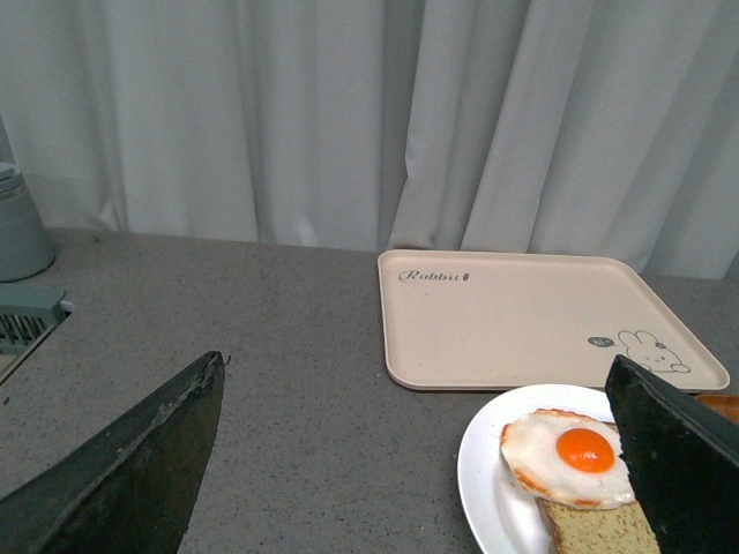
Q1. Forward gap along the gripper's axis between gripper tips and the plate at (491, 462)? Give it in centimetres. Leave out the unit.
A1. 17.4

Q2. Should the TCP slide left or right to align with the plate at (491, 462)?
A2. right

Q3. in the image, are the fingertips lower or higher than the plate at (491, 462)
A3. higher

